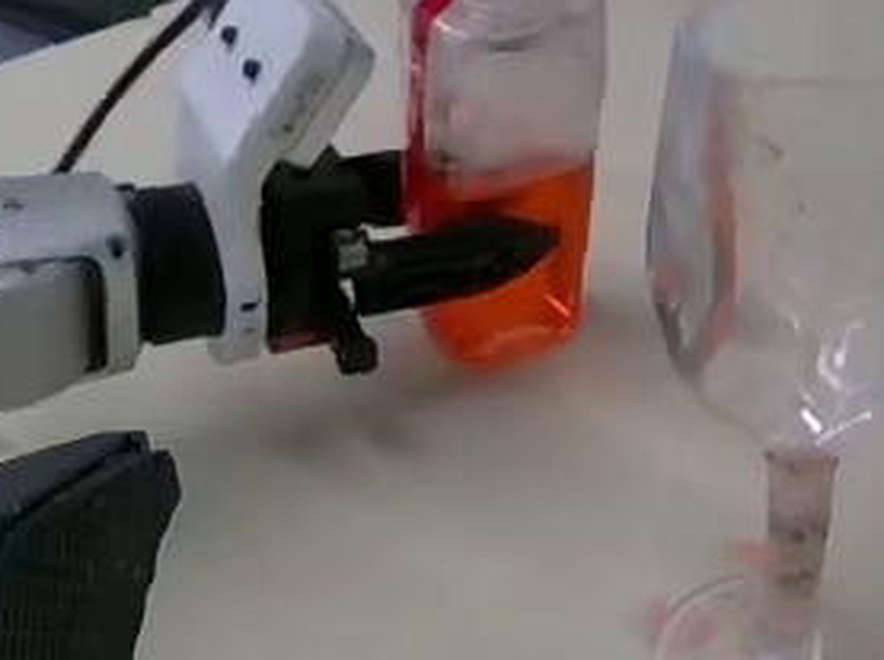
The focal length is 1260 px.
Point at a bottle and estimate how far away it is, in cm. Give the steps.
Location: (502, 20)
Edges: (408, 127), (596, 124)
Apparent span = √((596 - 408)² + (127 - 124)²) = 188 px
True span ≈ 5.8 cm
Depth = focal length · true span / apparent span = 1260 · 5.8 / 188 = 38.9 cm
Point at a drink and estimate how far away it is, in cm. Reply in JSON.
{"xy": [496, 330], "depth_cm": 42.6}
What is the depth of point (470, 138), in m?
0.374
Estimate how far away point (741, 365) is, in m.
0.253
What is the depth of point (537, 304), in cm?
42.4
